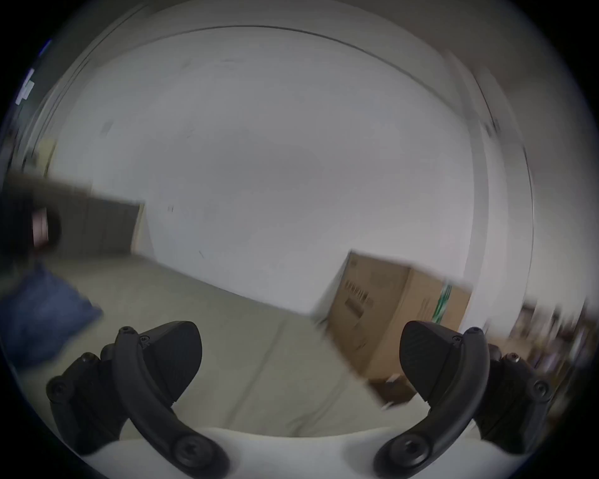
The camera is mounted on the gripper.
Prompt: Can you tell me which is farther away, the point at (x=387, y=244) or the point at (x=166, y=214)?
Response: the point at (x=387, y=244)

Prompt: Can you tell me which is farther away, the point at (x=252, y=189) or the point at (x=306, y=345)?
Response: the point at (x=252, y=189)

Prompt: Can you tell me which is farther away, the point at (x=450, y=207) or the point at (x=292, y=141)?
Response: the point at (x=450, y=207)

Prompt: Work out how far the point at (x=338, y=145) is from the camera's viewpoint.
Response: 1158 mm or so.

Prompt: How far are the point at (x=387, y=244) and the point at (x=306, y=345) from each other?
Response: Straight line: 900 mm.

